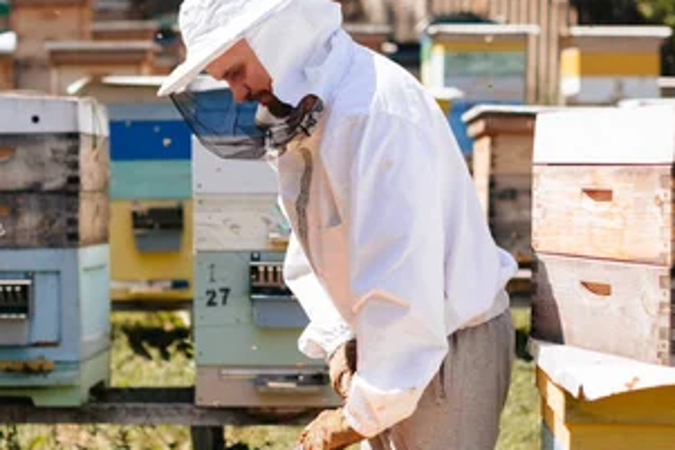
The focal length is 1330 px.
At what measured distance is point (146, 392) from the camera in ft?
15.9

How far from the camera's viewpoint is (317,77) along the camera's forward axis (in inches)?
107

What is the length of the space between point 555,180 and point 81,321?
1.88 m

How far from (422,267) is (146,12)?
14973 millimetres

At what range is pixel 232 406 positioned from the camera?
4512mm

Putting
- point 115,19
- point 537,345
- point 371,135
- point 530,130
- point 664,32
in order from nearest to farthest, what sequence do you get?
1. point 371,135
2. point 537,345
3. point 530,130
4. point 664,32
5. point 115,19

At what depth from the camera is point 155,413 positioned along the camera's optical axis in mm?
4610

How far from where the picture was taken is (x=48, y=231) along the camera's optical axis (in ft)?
14.3

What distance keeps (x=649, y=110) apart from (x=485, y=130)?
3.12 metres

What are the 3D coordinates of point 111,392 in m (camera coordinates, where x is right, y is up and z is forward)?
(-0.82, -0.61, 4.79)

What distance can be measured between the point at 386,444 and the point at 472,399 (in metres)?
0.24

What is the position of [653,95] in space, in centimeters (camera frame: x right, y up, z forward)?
(218, 90, 921)

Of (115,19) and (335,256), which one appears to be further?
(115,19)

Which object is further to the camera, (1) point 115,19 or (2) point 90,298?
(1) point 115,19

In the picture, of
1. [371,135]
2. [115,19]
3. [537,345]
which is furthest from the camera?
[115,19]

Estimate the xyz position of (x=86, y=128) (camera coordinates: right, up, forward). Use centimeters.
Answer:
(-84, 32, 440)

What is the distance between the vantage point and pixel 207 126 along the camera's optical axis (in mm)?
2898

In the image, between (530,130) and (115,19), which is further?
(115,19)

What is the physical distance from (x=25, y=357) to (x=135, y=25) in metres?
6.49

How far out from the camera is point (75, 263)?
14.3 ft

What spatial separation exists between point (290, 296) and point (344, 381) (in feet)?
4.38

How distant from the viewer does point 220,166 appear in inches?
173

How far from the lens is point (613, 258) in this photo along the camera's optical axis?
3004 millimetres
